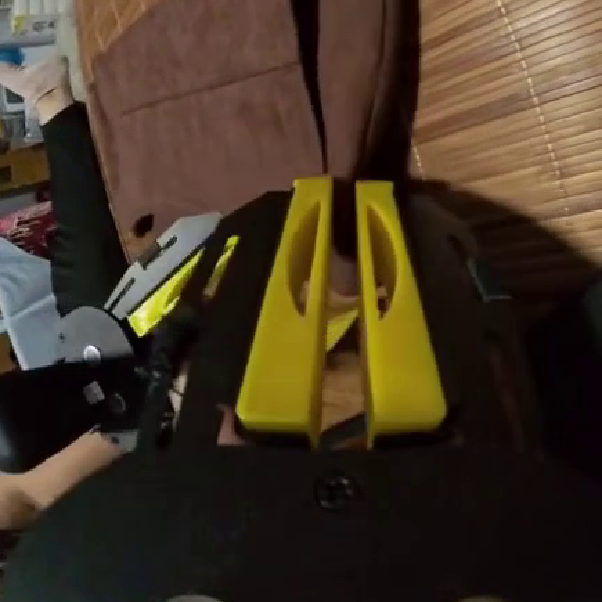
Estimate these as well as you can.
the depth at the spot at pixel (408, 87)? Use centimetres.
18.2 cm

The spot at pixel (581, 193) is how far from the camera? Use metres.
0.146 m

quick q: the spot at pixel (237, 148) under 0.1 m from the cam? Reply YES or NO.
NO

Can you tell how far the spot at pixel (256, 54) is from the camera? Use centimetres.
22.1 cm

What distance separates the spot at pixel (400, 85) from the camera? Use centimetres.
18.5 cm

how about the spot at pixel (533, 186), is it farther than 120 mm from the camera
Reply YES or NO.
YES

